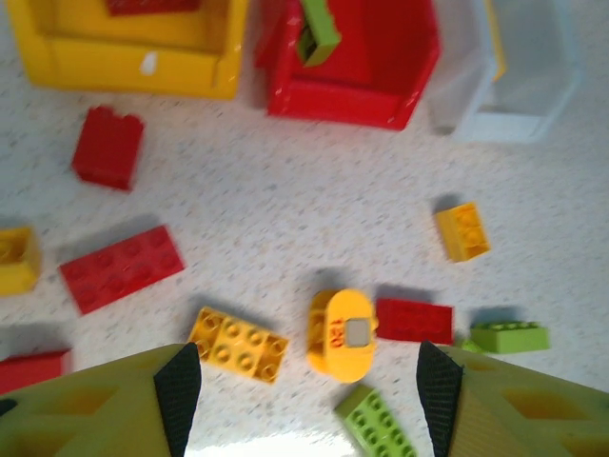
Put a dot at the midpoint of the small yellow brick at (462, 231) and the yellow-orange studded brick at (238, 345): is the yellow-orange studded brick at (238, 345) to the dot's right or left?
Left.

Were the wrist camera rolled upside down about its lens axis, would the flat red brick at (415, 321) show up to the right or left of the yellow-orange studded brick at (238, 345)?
Left.

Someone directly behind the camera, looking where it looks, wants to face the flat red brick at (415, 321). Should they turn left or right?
Right.

